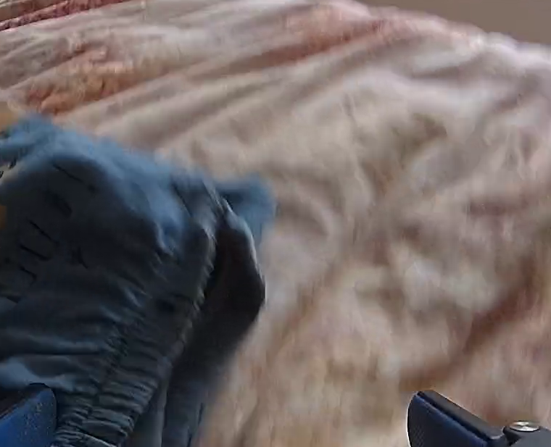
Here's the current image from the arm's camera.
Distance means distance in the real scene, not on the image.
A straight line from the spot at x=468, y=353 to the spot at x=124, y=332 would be 12.1 centimeters long.
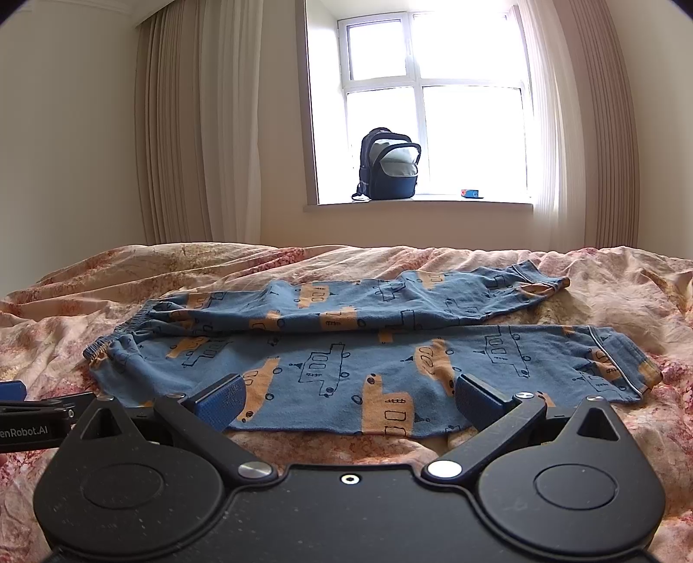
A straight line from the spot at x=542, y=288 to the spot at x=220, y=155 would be 191.9 centimeters long.
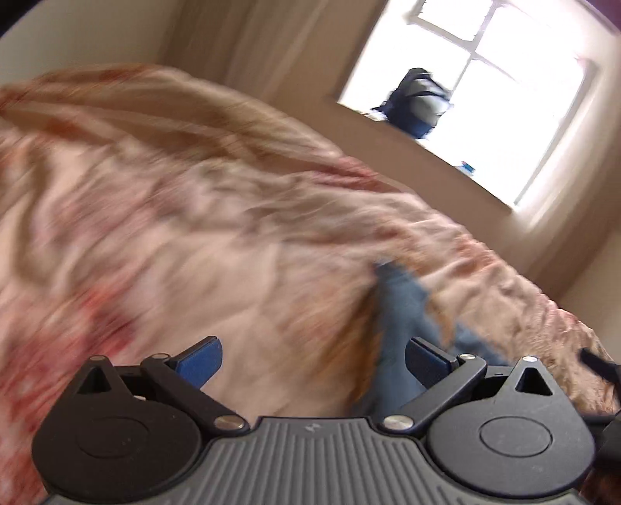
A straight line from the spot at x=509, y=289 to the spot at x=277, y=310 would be 43.4 centimeters long.
